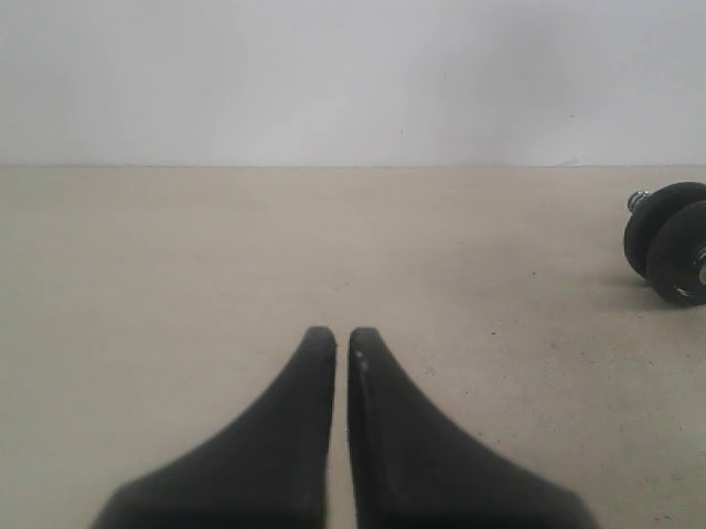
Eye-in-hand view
**Point (x=680, y=111) and point (x=207, y=83): which is further from the camera?**
point (x=680, y=111)

**Point (x=189, y=151) and point (x=492, y=510): which is further from the camera?**
point (x=189, y=151)

**Point (x=573, y=327) and point (x=302, y=190): which is further from the camera?**
point (x=302, y=190)

**If I drew a straight line from point (x=207, y=83) to point (x=492, y=510), how long would it be? [cm]**
58.0

**What's the depth of point (x=432, y=115) in this frame? [cm]**
64.2

